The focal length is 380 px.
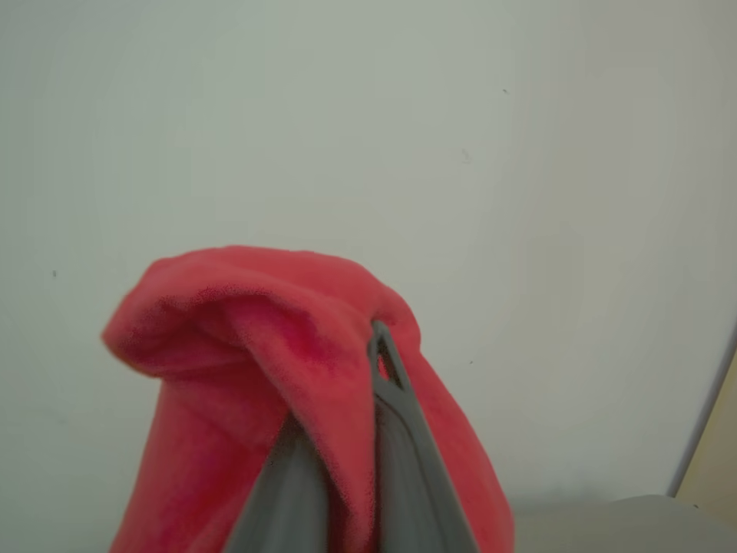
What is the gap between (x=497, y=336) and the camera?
0.55 metres

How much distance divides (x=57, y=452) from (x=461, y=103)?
1.989 ft

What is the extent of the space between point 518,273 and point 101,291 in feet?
1.68

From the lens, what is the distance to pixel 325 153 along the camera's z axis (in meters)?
0.43

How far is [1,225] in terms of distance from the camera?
13.17 inches

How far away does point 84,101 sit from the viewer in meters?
0.34

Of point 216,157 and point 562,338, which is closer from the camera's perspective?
point 216,157

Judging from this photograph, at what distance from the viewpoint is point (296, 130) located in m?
0.41

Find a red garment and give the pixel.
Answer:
(239, 346)

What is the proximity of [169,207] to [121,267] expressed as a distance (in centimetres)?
7.8

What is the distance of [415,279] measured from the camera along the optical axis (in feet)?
1.59

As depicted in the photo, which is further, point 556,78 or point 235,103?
point 556,78

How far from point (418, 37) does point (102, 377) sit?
0.51 m

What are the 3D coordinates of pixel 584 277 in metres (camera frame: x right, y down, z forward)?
(0.333, 0.002, 0.580)

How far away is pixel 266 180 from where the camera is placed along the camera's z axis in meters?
0.41

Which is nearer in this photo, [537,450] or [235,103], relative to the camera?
[235,103]

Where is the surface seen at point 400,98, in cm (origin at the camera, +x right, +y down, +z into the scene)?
(3.5, -20.2, 44.1)

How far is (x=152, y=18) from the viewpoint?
0.35 metres
